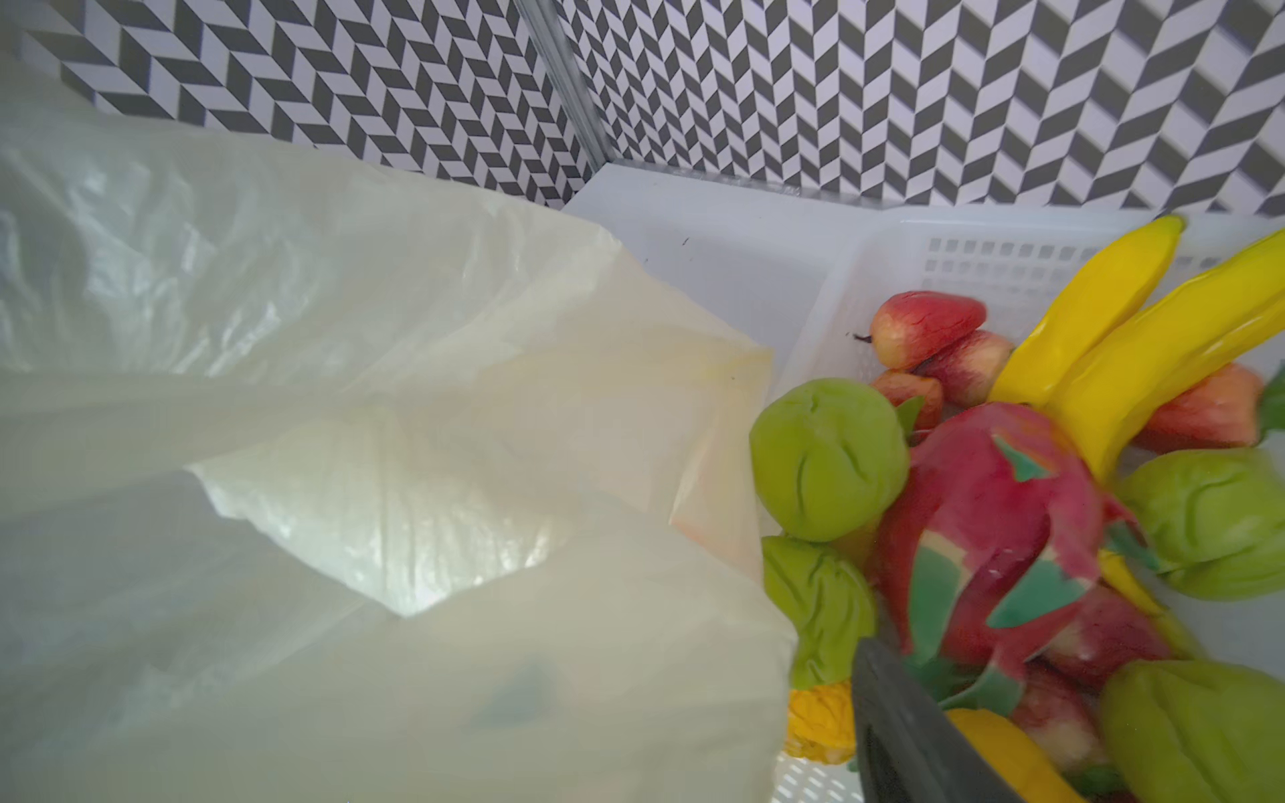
To avoid crossing, the arm entering from the image's left edge should take which object, the yellow fruit at (1108, 291) or the bumpy green fruit at (827, 441)?
a. the bumpy green fruit
b. the yellow fruit
-> a. the bumpy green fruit
If this image were projected onto a thin screen and watched from in front of the screen, would the yellow fruit at (1108, 291) appear to the right or left of the bumpy green fruit at (827, 441)?
a. left
b. right
-> b. right
If the gripper ignored the item closer to the image's bottom edge, which of the bumpy green fruit at (827, 441) or the yellow fruit at (1108, 291) would it pick?
a. the yellow fruit
b. the bumpy green fruit
-> a. the yellow fruit
